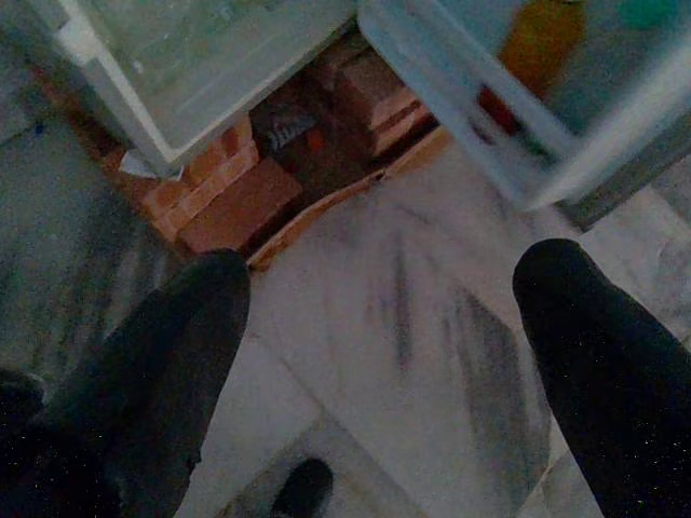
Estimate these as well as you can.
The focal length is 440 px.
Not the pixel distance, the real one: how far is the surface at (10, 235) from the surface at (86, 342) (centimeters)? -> 25.0
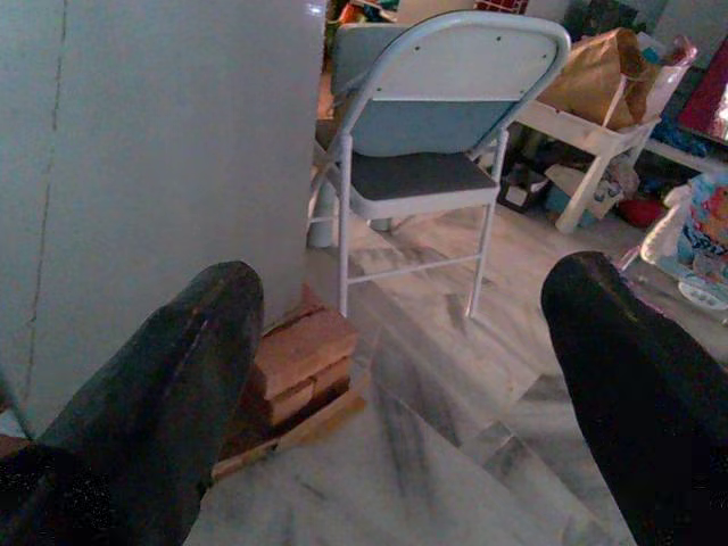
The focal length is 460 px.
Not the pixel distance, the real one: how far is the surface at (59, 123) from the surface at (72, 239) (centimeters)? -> 11.6
